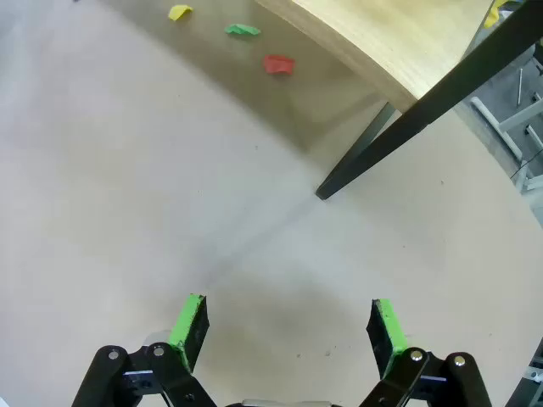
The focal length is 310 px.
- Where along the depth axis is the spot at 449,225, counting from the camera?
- 9.7 inches
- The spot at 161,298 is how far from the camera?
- 9.5 inches
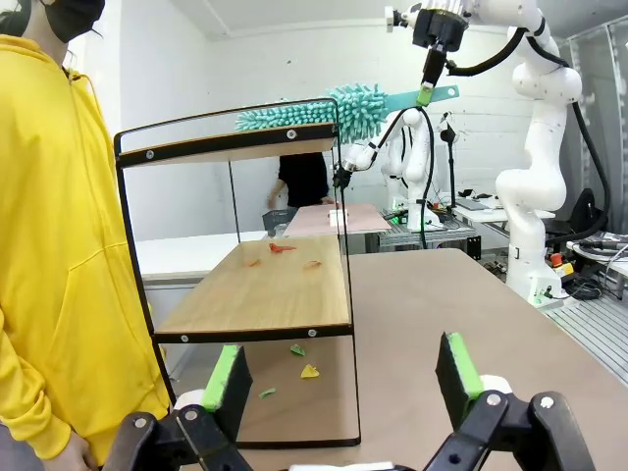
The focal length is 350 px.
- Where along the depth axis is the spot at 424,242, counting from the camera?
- 76.3 inches
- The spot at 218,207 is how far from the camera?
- 131.4 inches
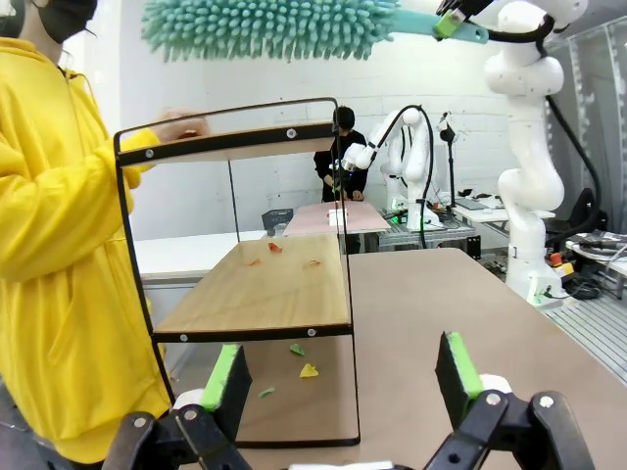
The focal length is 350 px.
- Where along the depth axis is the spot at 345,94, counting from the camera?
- 132.0 inches
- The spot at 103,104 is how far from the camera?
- 62.8 inches
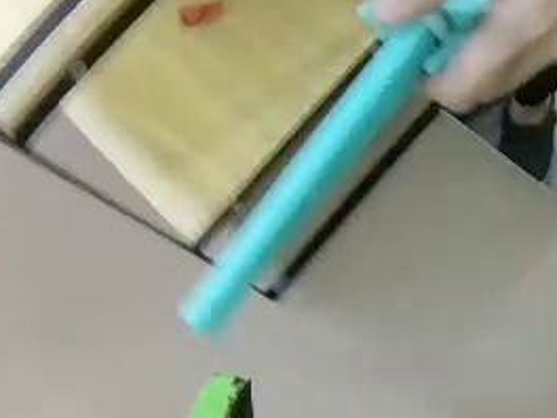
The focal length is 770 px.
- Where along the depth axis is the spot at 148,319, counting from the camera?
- 25.8 inches
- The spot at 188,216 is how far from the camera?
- 19.0 inches
